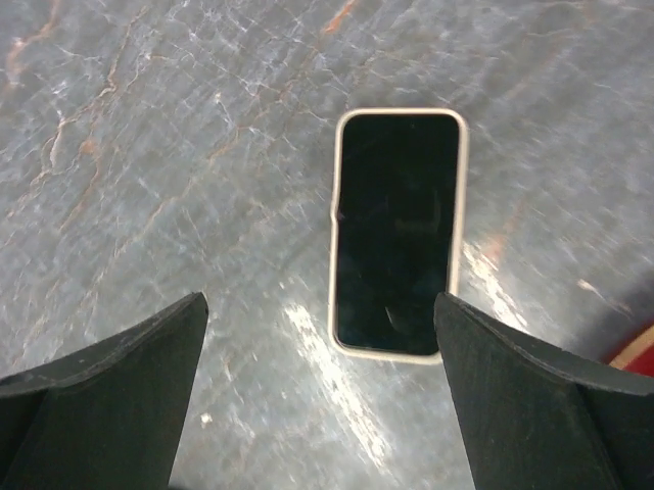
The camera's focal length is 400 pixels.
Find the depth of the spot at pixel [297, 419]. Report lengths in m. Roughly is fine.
It's roughly 0.28 m from the lens.
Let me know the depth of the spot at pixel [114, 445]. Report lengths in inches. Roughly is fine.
3 in from the camera.
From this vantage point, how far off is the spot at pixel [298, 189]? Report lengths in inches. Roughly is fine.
It's roughly 10 in from the lens.
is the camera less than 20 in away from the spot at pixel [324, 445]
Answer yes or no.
yes
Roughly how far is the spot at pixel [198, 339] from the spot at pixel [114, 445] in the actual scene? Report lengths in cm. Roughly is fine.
My estimate is 6 cm.
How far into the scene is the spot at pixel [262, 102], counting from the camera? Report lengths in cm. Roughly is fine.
26 cm.
